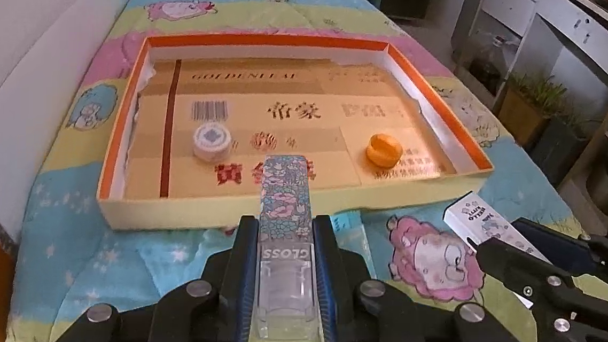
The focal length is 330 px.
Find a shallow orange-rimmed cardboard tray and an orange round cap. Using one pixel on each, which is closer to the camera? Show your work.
Shallow orange-rimmed cardboard tray: pixel (441, 101), depth ≈ 30.6 cm
Orange round cap: pixel (383, 150), depth ≈ 27.4 cm
Comparison: 27.4 < 30.6
Closer: orange round cap
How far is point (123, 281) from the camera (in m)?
0.166
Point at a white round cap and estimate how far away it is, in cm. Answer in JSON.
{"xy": [212, 142], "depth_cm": 24.2}
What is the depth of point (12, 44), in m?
0.179
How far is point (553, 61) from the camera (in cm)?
115.6
